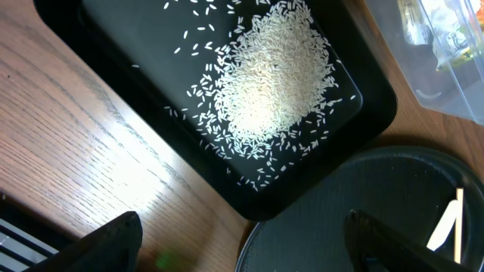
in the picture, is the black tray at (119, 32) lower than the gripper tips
Nope.

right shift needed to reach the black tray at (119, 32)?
Nope.

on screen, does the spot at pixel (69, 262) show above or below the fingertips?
Below.

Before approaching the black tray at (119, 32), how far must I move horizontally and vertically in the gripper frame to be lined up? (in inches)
4.4 inches left, then 2.3 inches up.

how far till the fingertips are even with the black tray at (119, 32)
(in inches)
6.5 inches.

